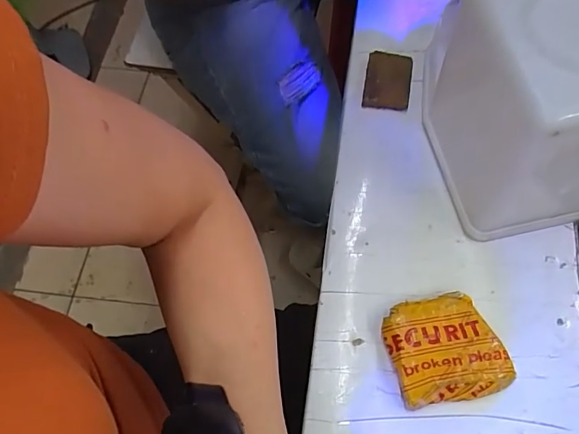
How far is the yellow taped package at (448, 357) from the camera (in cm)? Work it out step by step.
Endpoints: (397, 383), (506, 347)
Physical size: about 9.6 cm
Size in the image = sqrt((506 - 397)^2 + (383 - 347)^2) = 115 px
Focal length: about 460 px
Depth = focal length * physical size / size in the image = 460 * 9.6 / 115 = 38.4 cm
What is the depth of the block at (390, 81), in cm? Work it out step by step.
Endpoints: (392, 53), (383, 109)
Physical size: about 6.3 cm
Size in the image = sqrt((392 - 383)^2 + (109 - 53)^2) = 57 px
Depth = focal length * physical size / size in the image = 460 * 6.3 / 57 = 50.8 cm
